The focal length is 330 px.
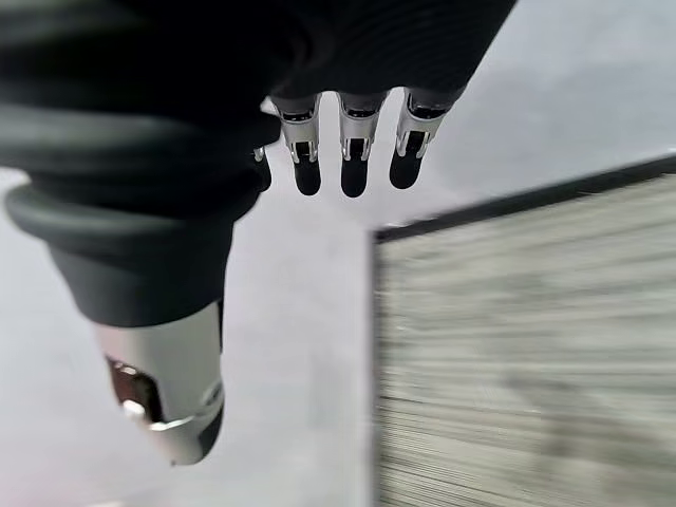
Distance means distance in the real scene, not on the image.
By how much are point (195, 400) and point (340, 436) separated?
0.619 meters

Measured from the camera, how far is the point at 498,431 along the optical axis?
656mm

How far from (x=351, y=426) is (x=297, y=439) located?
147 mm

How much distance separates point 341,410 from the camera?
65.7 cm

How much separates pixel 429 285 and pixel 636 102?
0.497 meters

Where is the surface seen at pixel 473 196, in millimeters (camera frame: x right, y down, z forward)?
(323, -152, 708)

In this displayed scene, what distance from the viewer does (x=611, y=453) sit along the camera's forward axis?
21.49 inches

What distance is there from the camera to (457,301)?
785 millimetres

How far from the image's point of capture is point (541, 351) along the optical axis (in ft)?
2.140

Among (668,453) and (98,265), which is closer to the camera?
(98,265)

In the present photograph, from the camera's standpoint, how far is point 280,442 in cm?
53.9

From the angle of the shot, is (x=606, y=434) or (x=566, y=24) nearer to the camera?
(x=566, y=24)

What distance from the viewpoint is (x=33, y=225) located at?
6.1cm

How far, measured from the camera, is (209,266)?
78 millimetres

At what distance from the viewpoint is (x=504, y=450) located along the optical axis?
25.18 inches

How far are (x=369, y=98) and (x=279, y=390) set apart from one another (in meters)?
0.513

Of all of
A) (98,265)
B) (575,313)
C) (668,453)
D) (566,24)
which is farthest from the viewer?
(575,313)

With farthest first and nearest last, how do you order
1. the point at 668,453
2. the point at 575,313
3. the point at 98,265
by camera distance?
the point at 575,313, the point at 668,453, the point at 98,265

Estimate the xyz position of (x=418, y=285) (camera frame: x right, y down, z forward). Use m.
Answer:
(0.253, 0.043, 0.861)

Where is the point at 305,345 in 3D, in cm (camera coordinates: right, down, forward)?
(-2.8, 14.1, 61.4)

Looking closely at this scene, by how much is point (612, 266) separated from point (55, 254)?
82.1cm

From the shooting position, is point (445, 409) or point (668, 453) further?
point (445, 409)
